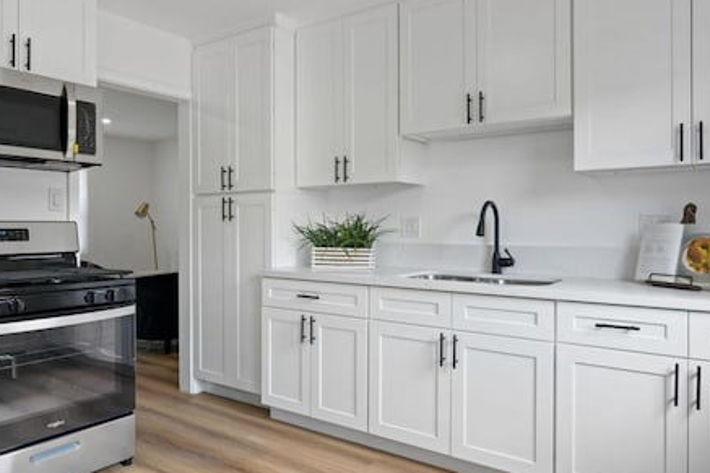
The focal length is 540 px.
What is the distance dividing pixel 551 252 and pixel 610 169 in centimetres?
56

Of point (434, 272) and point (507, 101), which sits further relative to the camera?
point (434, 272)

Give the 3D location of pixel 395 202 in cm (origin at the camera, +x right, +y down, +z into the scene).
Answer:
(25, -21, 336)

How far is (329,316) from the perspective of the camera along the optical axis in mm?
2900

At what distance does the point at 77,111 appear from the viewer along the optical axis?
8.76 feet

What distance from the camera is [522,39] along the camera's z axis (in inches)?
100

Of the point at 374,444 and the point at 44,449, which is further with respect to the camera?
the point at 374,444

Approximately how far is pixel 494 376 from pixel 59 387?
6.21 ft

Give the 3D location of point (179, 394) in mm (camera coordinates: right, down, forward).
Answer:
(-1203, 1080, 3726)

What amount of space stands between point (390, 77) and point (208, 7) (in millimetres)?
1144

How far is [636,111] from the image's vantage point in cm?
226

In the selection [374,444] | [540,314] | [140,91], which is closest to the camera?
[540,314]

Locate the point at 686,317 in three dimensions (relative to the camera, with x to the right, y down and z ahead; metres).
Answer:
(1.17, 0.29, 1.92)

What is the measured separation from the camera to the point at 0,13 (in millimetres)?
2500

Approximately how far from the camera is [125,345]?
8.52ft

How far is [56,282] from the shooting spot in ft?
7.68

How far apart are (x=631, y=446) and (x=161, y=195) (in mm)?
6172

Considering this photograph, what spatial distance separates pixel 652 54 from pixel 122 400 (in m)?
2.80

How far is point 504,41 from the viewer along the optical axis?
2597 mm

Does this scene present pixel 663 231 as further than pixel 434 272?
No

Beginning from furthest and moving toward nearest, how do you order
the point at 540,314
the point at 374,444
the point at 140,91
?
1. the point at 140,91
2. the point at 374,444
3. the point at 540,314

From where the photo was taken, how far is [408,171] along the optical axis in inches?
121

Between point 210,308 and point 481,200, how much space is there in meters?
1.89
